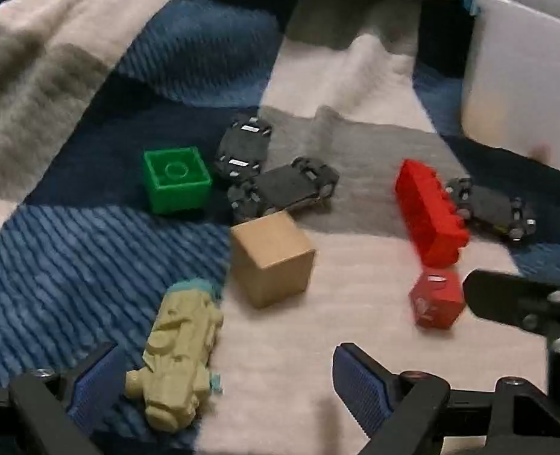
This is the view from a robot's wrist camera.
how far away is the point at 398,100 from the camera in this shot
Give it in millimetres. 419 millimetres
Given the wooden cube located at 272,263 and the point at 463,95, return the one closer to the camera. The wooden cube located at 272,263
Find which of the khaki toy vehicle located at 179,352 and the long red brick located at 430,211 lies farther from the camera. The long red brick
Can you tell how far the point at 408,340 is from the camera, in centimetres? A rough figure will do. 20 centimetres
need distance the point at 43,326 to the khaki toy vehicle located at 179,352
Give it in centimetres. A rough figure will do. 7 centimetres
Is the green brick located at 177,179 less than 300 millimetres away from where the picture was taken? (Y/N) Y
